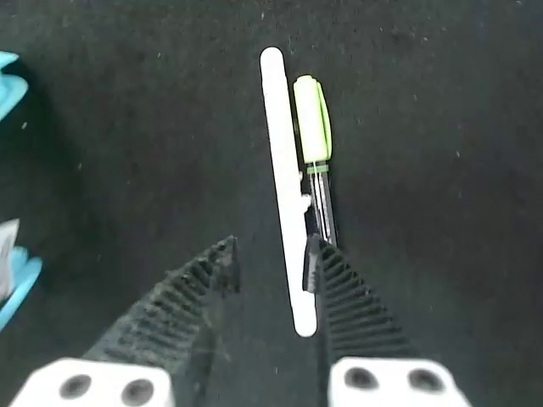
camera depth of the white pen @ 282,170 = 20 cm
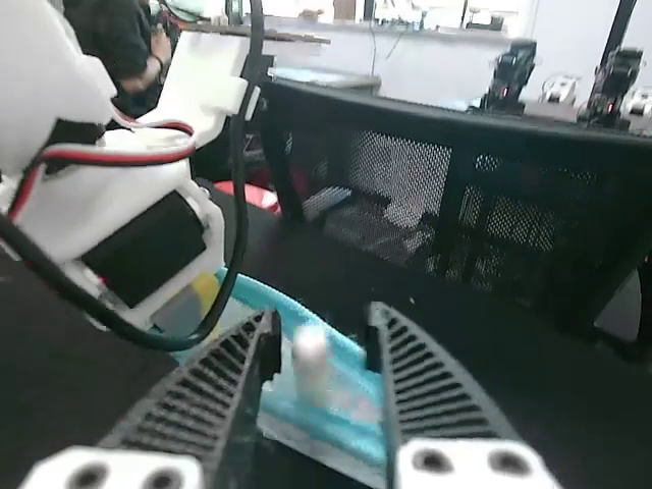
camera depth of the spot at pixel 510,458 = 8 cm
